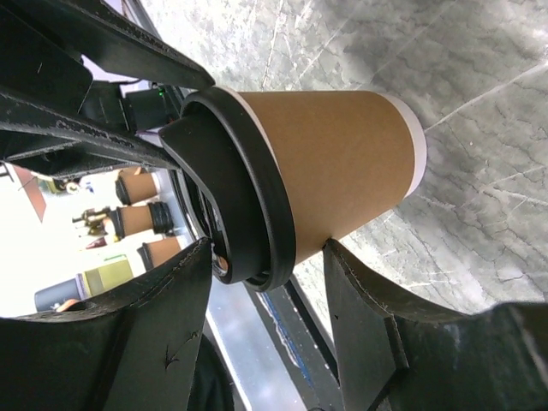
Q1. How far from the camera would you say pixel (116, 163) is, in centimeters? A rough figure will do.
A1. Approx. 16 cm

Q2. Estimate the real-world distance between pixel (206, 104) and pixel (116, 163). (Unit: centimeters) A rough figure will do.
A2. Approx. 6 cm

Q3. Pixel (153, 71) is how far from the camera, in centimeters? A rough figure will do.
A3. Approx. 15 cm

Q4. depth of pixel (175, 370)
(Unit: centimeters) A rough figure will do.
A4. Approx. 9 cm

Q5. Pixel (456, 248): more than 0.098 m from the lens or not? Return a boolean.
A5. True

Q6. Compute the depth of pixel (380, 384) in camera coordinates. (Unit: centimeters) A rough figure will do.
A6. Approx. 7 cm

